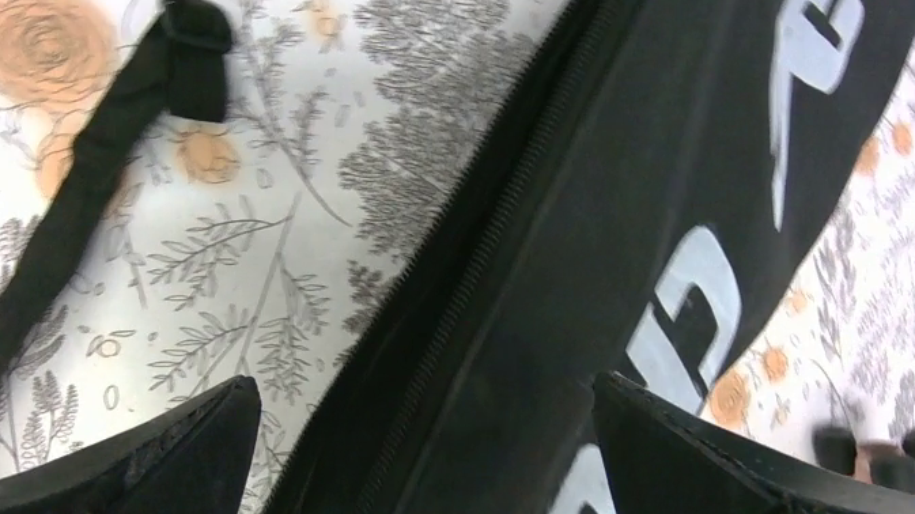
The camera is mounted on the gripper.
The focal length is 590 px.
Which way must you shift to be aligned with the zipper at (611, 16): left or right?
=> right
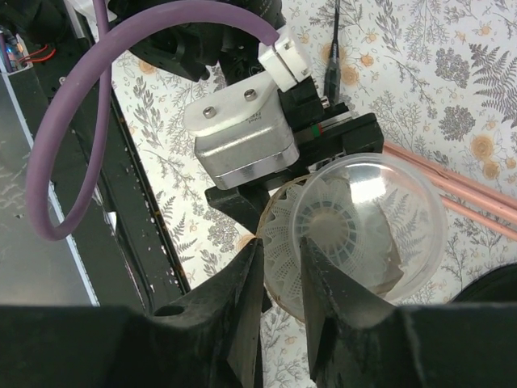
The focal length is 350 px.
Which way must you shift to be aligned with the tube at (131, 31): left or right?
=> left
